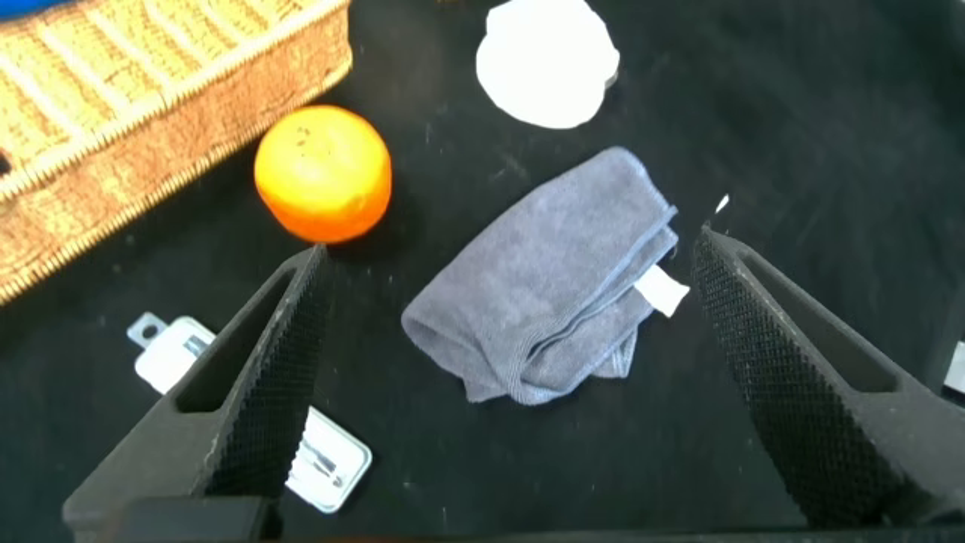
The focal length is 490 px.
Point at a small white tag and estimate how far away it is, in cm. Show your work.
Location: (655, 285)
Endpoints: (641, 276), (679, 303)
Apparent size = sqrt((679 - 641)^2 + (303 - 276)^2) = 47 px
True size ≈ 2.9 cm
Depth = focal length * true size / apparent size = 490 * 2.9 / 47 = 30.2 cm
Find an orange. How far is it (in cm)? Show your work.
Location: (323, 165)
Endpoints: (255, 174), (391, 174)
Apparent size = 391 - 255 = 136 px
True size ≈ 6.7 cm
Depth = focal length * true size / apparent size = 490 * 6.7 / 136 = 24.1 cm
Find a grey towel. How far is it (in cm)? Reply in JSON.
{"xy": [523, 317], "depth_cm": 26.6}
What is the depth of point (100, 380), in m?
0.241
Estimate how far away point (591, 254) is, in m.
0.301
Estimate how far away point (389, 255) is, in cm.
29.6
